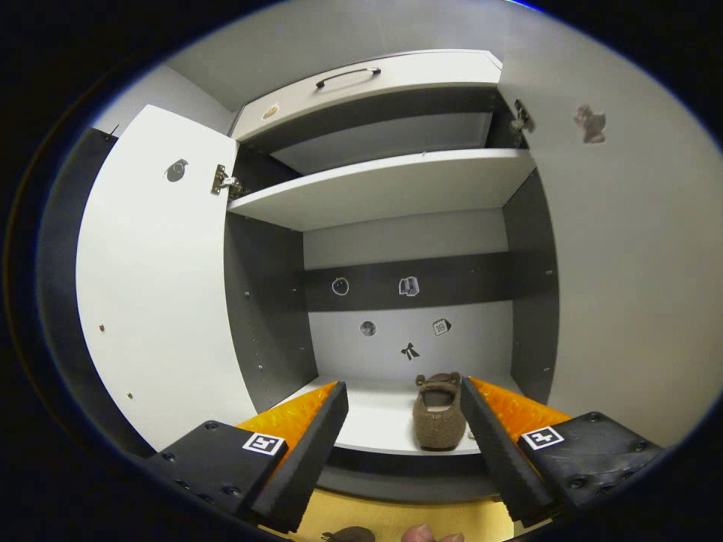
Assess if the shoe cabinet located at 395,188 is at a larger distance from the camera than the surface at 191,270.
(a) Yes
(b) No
a
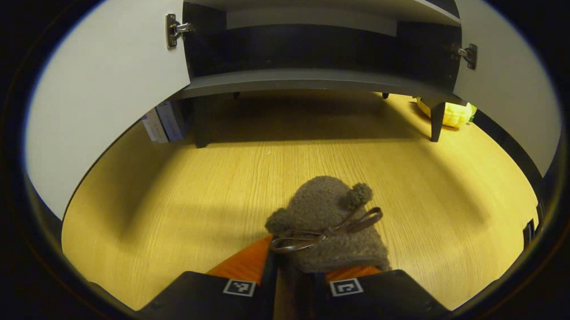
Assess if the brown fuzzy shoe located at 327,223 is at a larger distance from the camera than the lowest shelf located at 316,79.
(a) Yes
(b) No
b
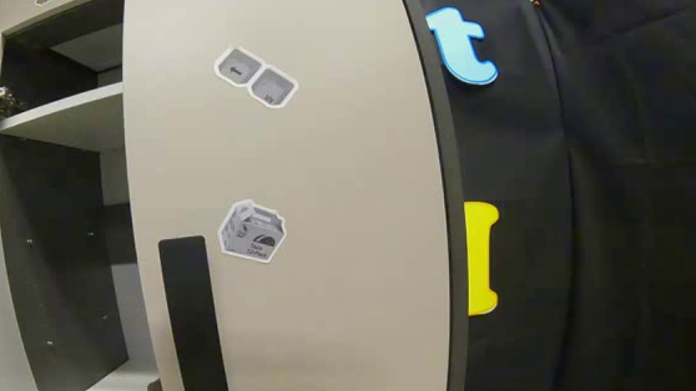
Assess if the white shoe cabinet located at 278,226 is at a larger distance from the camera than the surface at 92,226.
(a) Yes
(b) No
b
